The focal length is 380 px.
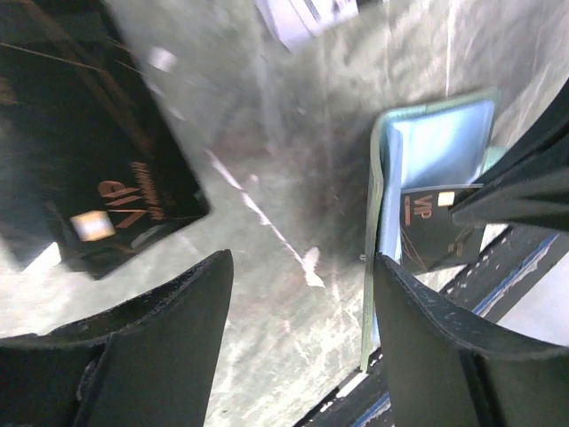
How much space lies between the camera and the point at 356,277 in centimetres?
24.5

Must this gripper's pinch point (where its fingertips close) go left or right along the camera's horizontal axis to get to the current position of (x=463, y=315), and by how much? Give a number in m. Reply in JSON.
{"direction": "right", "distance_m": 0.034}

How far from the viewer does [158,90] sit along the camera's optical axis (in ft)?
0.466

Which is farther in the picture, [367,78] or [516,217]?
[516,217]

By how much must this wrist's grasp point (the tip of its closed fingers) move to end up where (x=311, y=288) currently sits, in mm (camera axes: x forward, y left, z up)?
(81, -9, -27)

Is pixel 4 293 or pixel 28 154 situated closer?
pixel 28 154

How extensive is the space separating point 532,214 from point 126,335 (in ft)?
0.674

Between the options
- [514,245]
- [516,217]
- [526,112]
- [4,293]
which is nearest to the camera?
[4,293]

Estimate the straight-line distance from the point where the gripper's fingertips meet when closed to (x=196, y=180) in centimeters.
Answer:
5.3

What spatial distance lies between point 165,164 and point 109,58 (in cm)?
4.0

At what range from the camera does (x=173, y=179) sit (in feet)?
0.501

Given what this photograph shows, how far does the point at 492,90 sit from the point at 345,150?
0.108 meters

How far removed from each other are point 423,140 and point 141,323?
17.6cm

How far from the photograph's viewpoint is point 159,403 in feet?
0.273

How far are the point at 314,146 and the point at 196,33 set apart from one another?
2.80 inches

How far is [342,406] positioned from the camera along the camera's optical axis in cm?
31.5

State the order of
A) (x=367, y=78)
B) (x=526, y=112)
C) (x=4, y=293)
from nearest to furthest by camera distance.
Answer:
(x=4, y=293) < (x=367, y=78) < (x=526, y=112)

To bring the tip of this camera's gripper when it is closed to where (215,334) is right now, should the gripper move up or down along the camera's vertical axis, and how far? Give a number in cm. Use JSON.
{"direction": "down", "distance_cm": 2.1}

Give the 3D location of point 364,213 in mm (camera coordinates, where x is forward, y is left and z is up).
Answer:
(220, -47, 0)

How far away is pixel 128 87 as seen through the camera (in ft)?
0.431

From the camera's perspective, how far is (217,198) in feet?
0.568

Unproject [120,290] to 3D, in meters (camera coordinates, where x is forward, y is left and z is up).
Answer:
(0.173, 0.071, -0.033)

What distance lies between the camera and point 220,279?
0.131m

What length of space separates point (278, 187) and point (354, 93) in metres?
0.057

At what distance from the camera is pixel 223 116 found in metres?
0.157

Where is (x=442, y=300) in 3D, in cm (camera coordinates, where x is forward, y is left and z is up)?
(9.5, -4.1, -2.2)

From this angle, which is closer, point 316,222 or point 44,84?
point 44,84
